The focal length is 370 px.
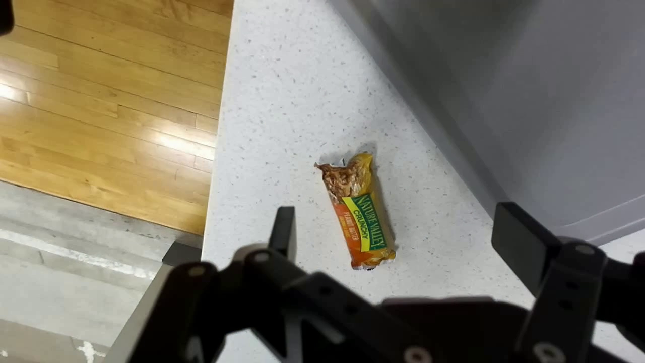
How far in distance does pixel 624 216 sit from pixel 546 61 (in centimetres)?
15.9

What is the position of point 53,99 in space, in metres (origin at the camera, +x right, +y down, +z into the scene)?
(-0.961, -0.276, 1.299)

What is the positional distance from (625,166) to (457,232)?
0.140 m

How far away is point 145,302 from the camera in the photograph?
1403 mm

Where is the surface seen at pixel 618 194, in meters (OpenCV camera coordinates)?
(0.243, 0.014, 0.306)

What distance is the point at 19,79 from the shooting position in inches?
49.99

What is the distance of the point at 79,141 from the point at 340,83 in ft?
4.779

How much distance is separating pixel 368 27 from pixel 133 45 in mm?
1169

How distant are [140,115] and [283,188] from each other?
1.165 meters

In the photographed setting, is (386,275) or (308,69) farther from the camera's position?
(386,275)

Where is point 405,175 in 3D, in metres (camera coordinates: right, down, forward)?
(0.070, -0.001, 0.321)

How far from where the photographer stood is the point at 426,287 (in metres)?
0.397

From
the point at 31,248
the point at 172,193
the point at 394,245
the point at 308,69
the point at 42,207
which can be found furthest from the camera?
the point at 31,248

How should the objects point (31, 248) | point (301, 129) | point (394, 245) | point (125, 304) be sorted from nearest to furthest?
point (301, 129) < point (394, 245) < point (31, 248) < point (125, 304)

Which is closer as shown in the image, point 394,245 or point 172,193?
point 394,245

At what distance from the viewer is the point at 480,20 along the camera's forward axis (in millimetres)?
245

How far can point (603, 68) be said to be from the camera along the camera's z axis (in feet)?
0.831

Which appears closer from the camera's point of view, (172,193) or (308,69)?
(308,69)

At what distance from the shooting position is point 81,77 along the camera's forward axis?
124.5 centimetres

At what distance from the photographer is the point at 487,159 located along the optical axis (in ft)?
0.990

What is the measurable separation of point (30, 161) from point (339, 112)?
166.8 cm

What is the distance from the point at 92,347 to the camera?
2211 mm

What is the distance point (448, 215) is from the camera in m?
0.340
